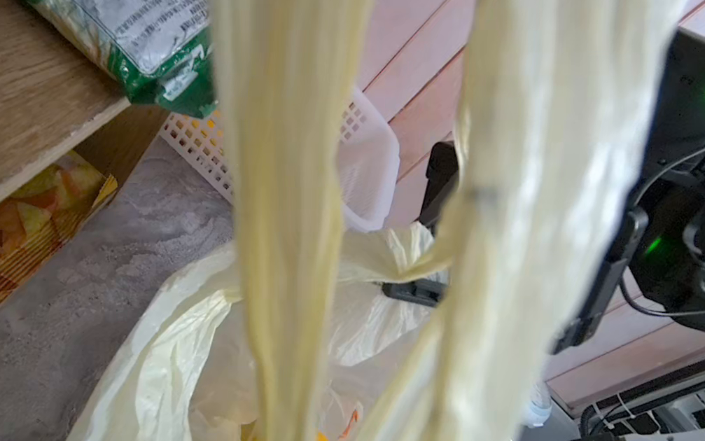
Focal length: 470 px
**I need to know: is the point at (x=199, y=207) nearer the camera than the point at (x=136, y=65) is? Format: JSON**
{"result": false}

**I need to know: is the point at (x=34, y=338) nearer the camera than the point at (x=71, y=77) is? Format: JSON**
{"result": false}

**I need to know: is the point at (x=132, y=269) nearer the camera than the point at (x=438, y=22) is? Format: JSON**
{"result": true}

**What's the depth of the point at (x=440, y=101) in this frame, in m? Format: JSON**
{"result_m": 0.619}

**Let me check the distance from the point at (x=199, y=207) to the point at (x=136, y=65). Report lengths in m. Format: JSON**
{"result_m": 0.277}

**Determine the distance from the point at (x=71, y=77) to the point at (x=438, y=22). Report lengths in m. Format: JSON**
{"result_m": 0.487}

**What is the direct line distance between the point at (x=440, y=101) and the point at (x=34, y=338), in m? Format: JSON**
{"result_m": 0.508}

